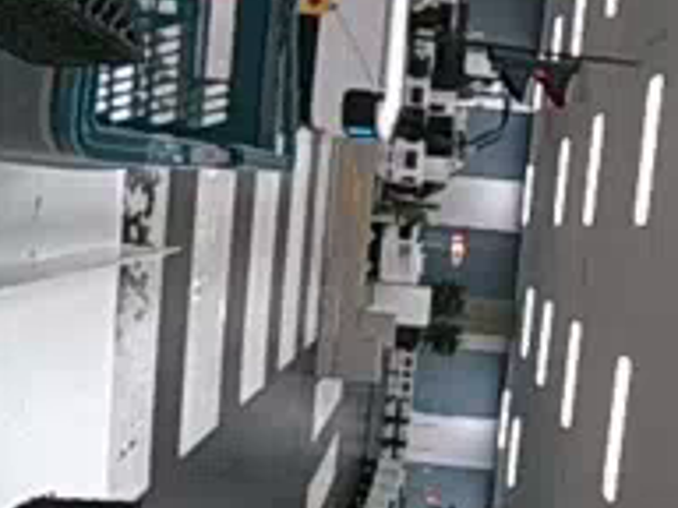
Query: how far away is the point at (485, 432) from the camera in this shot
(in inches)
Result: 509 inches.
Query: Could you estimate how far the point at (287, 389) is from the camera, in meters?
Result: 5.56 meters.
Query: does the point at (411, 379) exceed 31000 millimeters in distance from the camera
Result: No.
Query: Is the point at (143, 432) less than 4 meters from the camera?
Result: Yes.
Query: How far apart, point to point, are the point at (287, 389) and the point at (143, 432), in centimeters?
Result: 278 centimeters.
